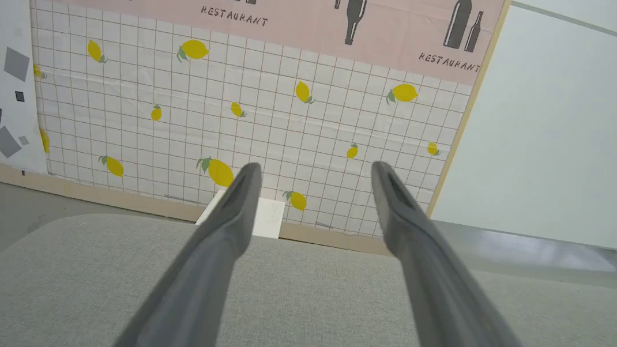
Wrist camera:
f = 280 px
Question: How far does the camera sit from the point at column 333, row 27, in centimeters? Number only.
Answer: 72.3

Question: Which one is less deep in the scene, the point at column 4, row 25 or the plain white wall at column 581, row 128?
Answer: point at column 4, row 25

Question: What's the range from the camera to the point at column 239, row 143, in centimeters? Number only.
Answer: 86.0

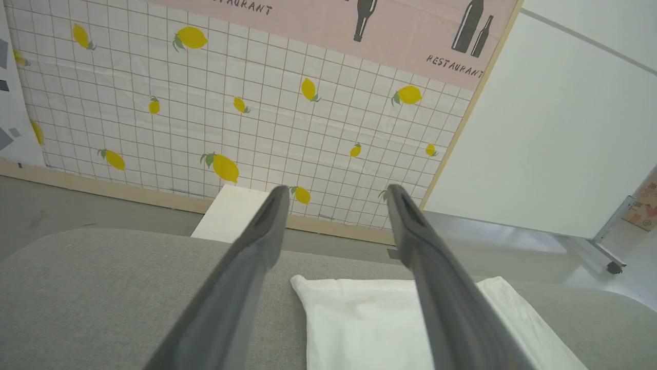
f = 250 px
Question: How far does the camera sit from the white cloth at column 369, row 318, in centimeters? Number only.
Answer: 29.4

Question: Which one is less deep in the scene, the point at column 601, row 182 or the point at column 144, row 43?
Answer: point at column 144, row 43

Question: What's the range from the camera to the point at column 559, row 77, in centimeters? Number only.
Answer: 89.8

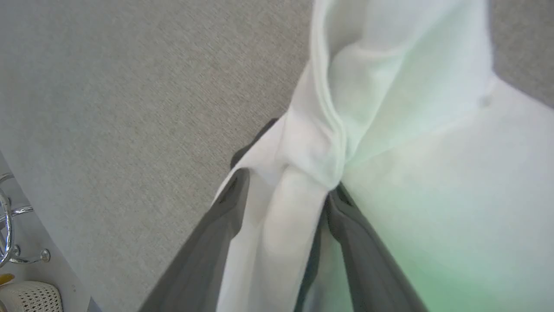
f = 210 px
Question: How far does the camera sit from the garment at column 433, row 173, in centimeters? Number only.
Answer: 10.4

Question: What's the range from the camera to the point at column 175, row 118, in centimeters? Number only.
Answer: 13.4

